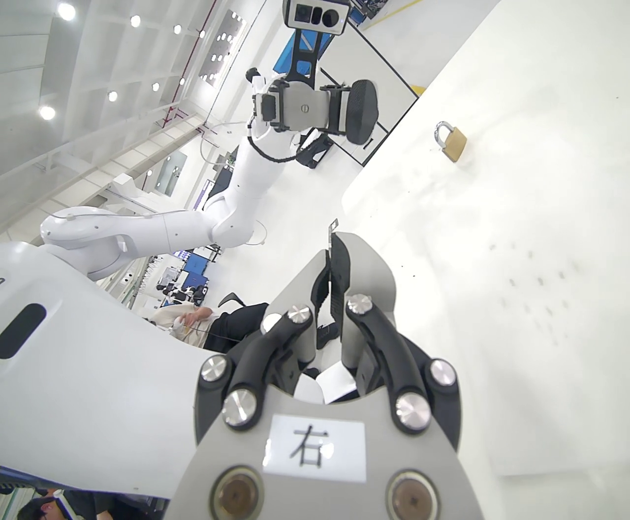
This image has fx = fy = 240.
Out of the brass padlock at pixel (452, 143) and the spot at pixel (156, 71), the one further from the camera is the spot at pixel (156, 71).
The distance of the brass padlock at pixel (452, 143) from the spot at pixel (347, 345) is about 0.402 meters.
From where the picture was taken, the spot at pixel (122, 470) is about 0.252 meters away.
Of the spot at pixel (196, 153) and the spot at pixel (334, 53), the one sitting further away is the spot at pixel (196, 153).
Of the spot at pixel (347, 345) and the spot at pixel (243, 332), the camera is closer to the spot at pixel (347, 345).
